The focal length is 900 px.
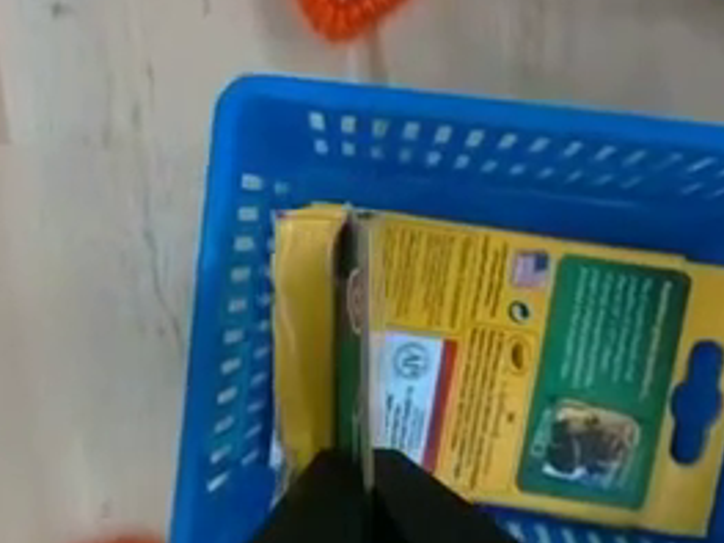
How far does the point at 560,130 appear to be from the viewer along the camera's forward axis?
187 millimetres

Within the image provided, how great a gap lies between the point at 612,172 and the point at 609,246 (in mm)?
31

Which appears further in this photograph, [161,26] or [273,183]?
[161,26]

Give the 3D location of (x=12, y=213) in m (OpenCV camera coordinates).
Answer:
(-0.097, -0.016, 0.246)

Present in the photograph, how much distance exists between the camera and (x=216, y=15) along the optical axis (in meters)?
0.24

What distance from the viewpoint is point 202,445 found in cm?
19.1

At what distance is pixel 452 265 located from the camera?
0.759ft

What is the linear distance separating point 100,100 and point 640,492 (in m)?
0.18

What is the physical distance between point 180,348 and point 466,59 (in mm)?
109

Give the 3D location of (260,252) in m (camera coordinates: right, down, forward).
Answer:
(-0.024, -0.004, 0.209)

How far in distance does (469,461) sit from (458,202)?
67 millimetres

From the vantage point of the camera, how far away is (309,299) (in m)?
0.11

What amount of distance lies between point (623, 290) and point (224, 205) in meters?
0.10

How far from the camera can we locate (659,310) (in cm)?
23.1

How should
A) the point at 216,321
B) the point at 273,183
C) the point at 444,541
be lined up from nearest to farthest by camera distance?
the point at 444,541
the point at 216,321
the point at 273,183

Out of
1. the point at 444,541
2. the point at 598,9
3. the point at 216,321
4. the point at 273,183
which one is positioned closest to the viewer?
the point at 444,541

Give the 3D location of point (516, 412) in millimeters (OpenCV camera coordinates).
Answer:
(39, 36, 233)

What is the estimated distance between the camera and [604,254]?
23.1cm

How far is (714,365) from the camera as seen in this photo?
23.0 cm

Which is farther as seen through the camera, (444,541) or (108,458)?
(108,458)

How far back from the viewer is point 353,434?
0.11 m

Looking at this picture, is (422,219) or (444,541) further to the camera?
(422,219)

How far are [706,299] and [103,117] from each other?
0.537 feet
